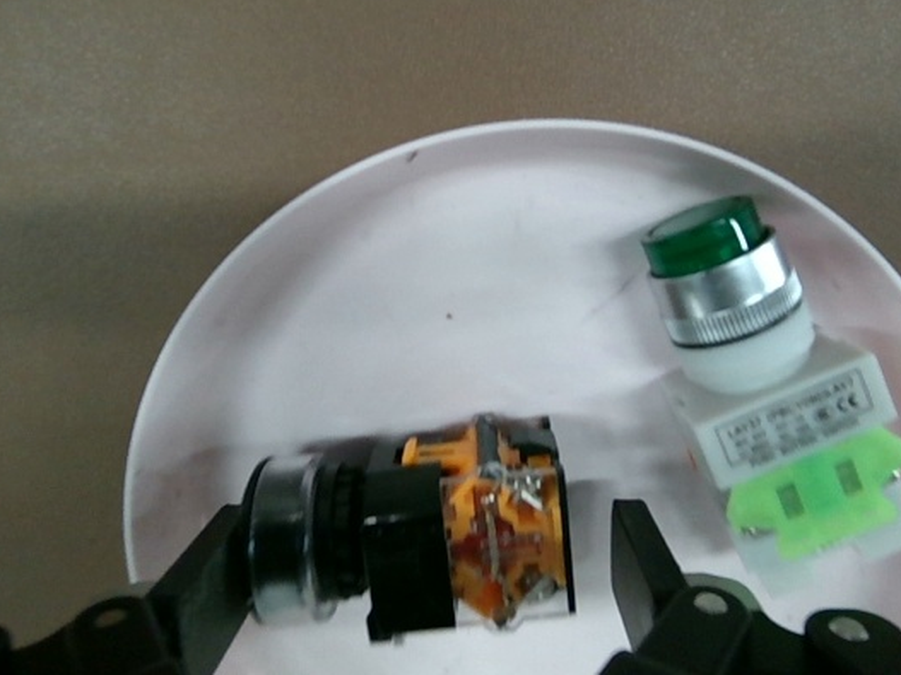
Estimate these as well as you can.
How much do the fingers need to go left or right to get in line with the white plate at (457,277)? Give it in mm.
5 millimetres right
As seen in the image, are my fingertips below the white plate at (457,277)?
yes
